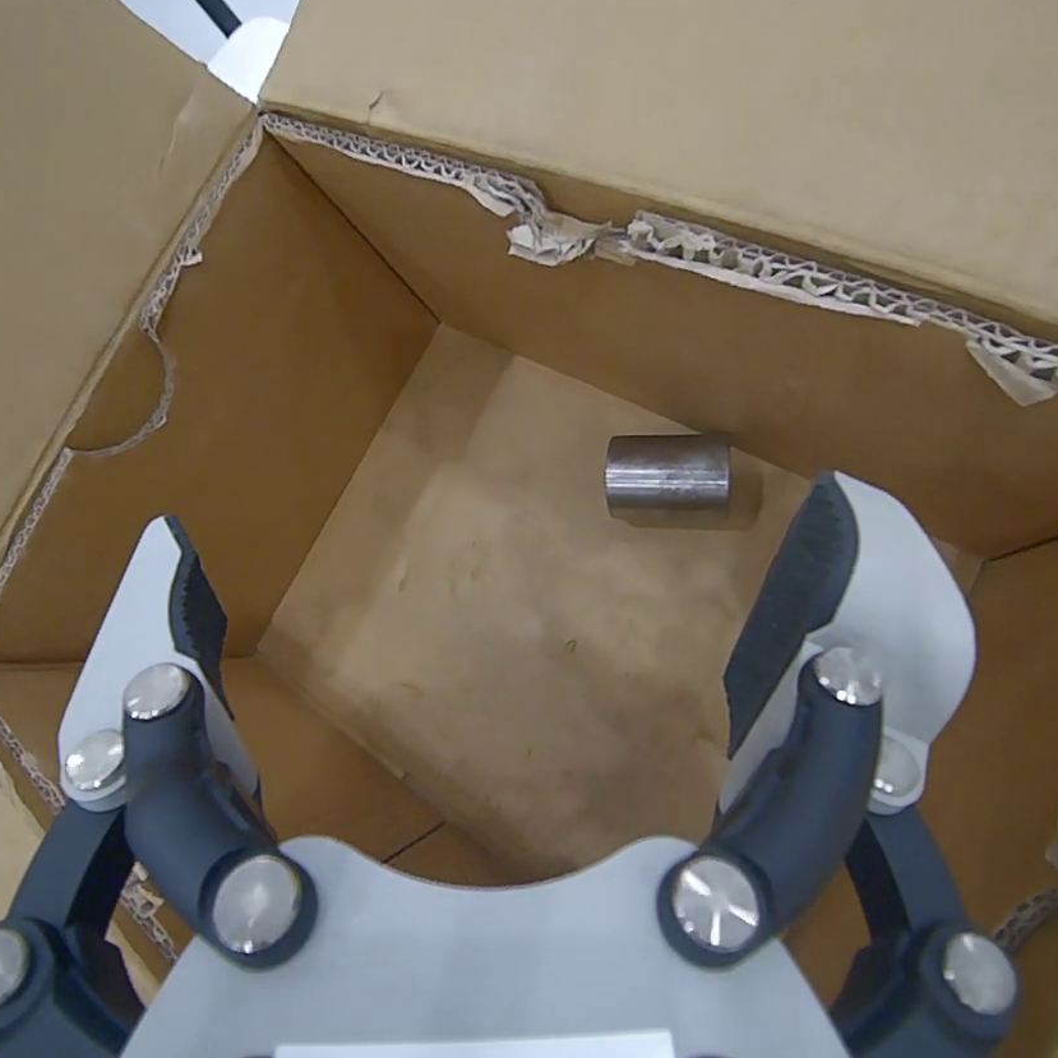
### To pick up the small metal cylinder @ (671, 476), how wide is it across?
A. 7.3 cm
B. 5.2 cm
B

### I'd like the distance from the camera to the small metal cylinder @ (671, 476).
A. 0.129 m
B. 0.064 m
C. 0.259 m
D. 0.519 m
C

